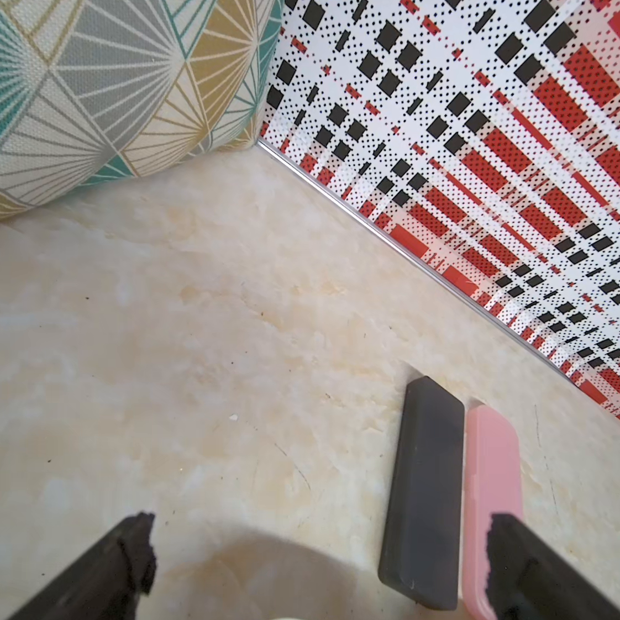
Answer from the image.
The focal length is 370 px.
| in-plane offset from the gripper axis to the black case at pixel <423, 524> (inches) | right by 4 and down by 8 |
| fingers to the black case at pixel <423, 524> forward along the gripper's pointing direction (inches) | 6 |
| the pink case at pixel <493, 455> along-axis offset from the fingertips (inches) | 10 |
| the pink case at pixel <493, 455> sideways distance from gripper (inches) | right by 8 |
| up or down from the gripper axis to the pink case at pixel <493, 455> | down |
